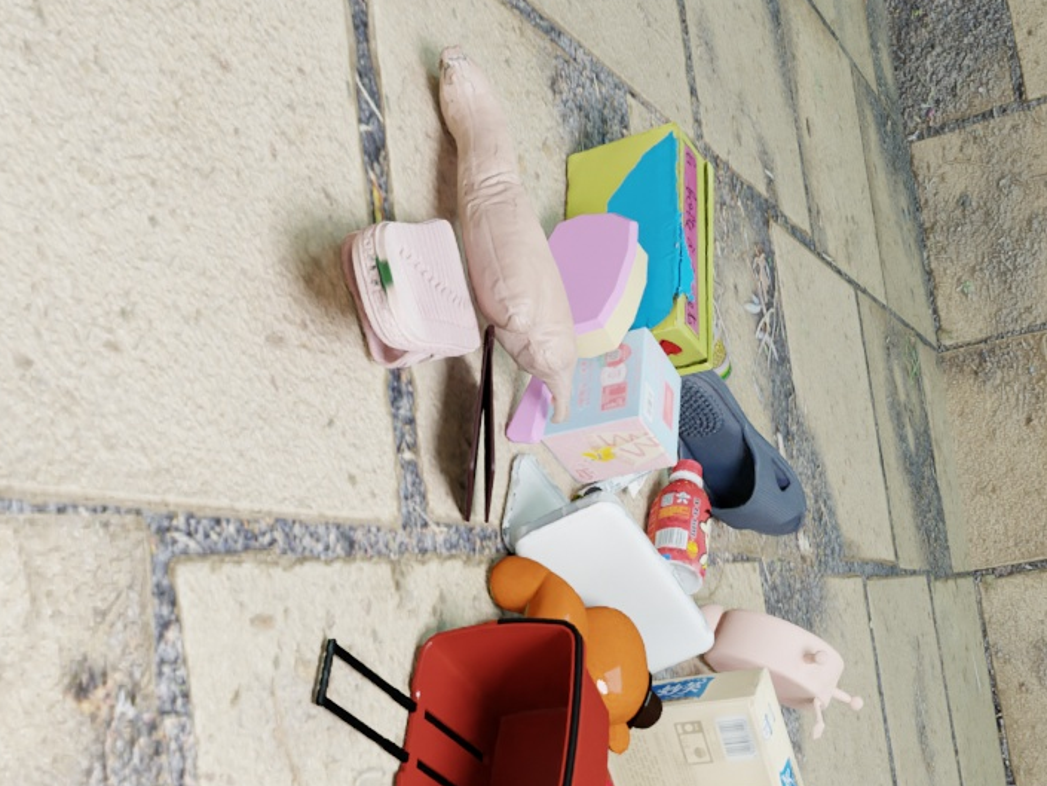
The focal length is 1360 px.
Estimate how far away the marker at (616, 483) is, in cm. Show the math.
Edge pixels: (572, 495), (646, 479)
True span across the view ~ 6.7 cm
Apparent span = sqrt((646 - 572)**2 + (495 - 479)**2) = 76 px
Distance = focal length * true span / apparent span = 1360 * 6.7 / 76 = 119.9 cm
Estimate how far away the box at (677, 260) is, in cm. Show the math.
Edge pixels: (671, 123), (688, 374)
True span across the view ~ 22.7 cm
Apparent span = sqrt((688 - 671)**2 + (374 - 123)**2) = 252 px
Distance = focal length * true span / apparent span = 1360 * 22.7 / 252 = 122.5 cm
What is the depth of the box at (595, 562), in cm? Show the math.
Edge pixels: (510, 475), (711, 646)
True span across the view ~ 21.2 cm
Apparent span = sqrt((711 - 510)**2 + (646 - 475)**2) = 264 px
Distance = focal length * true span / apparent span = 1360 * 21.2 / 264 = 109.2 cm
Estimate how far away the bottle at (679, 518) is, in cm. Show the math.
Edge pixels: (695, 460), (685, 592)
True span across the view ~ 12.6 cm
Apparent span = sqrt((695 - 685)**2 + (592 - 460)**2) = 132 px
Distance = focal length * true span / apparent span = 1360 * 12.6 / 132 = 129.8 cm
